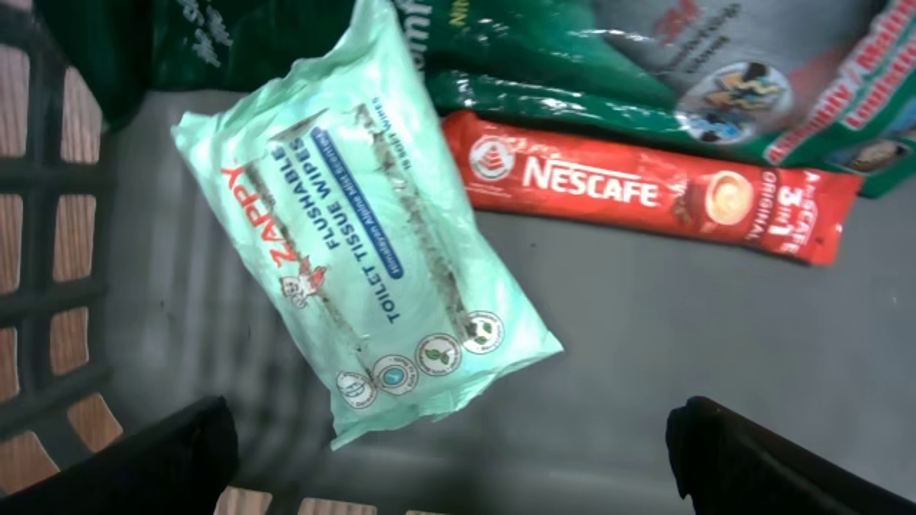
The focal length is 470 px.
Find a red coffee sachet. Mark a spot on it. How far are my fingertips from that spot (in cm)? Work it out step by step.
Where the fingertips would meet: pixel (454, 422), depth ≈ 9.5 cm
Red coffee sachet: pixel (536, 172), depth ≈ 15.6 cm
Ahead = object depth - fingertip depth = 15.6 - 9.5 = 6.1 cm
Right of the fingertips ≈ 2.7 cm
Down from the fingertips ≈ -6.3 cm
Total distance = sqrt(ahead^2 + right^2 + down^2) = sqrt(6.1^2 + 2.7^2 + (-6.3)^2) = 9.2 cm
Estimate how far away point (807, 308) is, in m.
0.184
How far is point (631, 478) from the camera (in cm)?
18.3
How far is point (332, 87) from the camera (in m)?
0.128
